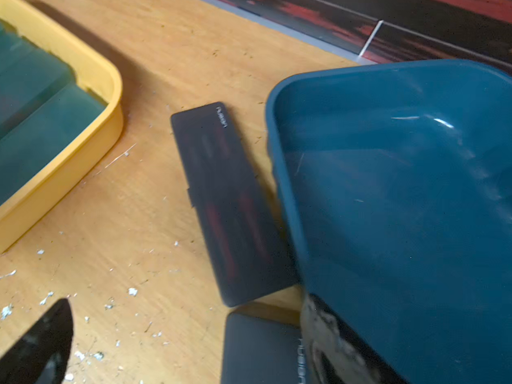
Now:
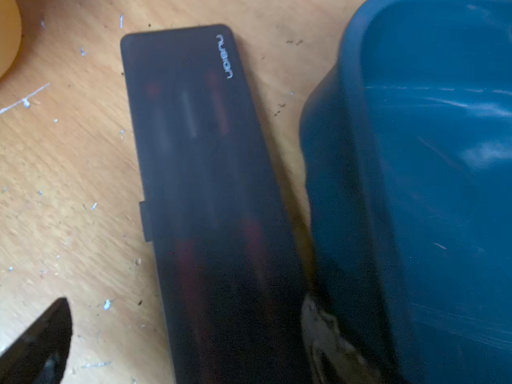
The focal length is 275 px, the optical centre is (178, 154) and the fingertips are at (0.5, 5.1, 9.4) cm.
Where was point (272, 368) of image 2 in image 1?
[260, 261]
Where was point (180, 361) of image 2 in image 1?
[215, 265]
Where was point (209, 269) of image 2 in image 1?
[225, 218]
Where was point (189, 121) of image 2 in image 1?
[207, 150]
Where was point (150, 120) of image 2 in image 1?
[188, 152]
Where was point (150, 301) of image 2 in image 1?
[197, 240]
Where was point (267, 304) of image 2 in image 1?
[256, 233]
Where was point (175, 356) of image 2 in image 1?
[212, 263]
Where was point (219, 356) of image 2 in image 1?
[234, 260]
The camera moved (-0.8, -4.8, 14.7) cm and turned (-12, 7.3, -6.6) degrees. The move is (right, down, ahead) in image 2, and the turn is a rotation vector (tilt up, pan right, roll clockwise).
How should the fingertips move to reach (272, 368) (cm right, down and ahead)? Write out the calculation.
In image 1: (260, 261)
Lens distortion: small
With the camera's turn undone = (260, 261) rotated by (12, -7.3, 6.6) degrees = (211, 203)
Parallax in y = 203 − 368 = -165 px
Pixels from centre = 203 − 154 = 49 px
Depth = (focal length × move down − pixels from centre × move ahead) / parallax = (275 × (-4.8) − 49 × 14.7) / (-165) = (-1320 − 720.3) / (-165) = -2040.3 / (-165) = 12.4 cm
Right of the camera ≈ 4.3 cm
Down from the camera ≈ 9.0 cm
From the fingertips = (right, down, depth) − fingertips = (4.3, 9.0, 12.4) − (0.5, 5.1, 9.4) = (3.8, 3.9, 3.0) cm
If I closed now, would that point be between the fingertips? no
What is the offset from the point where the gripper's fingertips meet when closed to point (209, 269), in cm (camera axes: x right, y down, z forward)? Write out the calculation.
In image 1: (225, 218)
Lens distortion: small
With the camera's turn undone = (225, 218) rotated by (12, -7.3, 6.6) degrees = (185, 162)
Parallax in y = 162 − 269 = -107 px
Pixels from centre = 162 − 154 = 8 px
Depth = (focal length × move down − pixels from centre × move ahead) / parallax = (275 × (-4.8) − 8 × 14.7) / (-107) = (-1320 − 117.6) / (-107) = -1437.6 / (-107) = 13.4 cm
Right of the camera ≈ 1.5 cm
Down from the camera ≈ 5.3 cm
From the fingertips = (right, down, depth) − fingertips = (1.5, 5.3, 13.4) − (0.5, 5.1, 9.4) = (1.0, 0.2, 4.0) cm
If I closed now, would that point be between the fingertips? no
